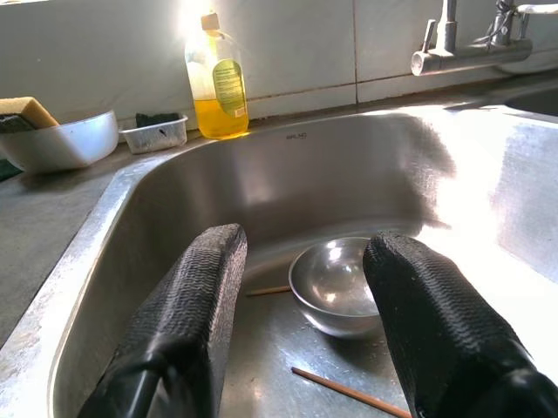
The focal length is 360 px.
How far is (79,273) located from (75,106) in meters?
0.36

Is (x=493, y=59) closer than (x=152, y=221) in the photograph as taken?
No

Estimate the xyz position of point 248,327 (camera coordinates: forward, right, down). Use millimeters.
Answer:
(428, -38, 144)

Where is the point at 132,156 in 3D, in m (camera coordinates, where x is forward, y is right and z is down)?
(0.441, -0.184, -0.065)

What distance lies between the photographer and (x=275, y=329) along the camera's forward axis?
42.3 cm

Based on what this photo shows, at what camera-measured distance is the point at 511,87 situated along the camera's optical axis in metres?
0.54

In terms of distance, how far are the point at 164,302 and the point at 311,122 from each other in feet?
1.54

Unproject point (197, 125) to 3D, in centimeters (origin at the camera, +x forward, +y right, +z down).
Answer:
(51.6, -12.1, -12.0)

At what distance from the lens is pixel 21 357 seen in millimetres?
154

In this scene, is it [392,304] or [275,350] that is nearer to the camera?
[392,304]

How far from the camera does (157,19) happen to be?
0.47m

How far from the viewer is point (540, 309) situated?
0.37m

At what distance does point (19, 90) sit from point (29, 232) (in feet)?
0.96

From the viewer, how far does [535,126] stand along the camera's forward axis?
378 mm

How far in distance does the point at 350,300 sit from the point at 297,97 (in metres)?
0.31

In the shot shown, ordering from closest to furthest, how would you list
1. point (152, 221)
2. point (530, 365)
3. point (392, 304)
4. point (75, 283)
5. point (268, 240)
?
point (530, 365), point (392, 304), point (75, 283), point (152, 221), point (268, 240)

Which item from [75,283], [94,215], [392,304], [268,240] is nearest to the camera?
[392,304]

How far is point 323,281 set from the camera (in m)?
0.44

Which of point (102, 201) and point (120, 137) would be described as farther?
point (120, 137)

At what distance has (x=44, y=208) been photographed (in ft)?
1.04

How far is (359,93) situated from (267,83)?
149 millimetres

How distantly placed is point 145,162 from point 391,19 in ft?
1.34

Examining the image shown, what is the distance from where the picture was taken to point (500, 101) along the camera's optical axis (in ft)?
1.60
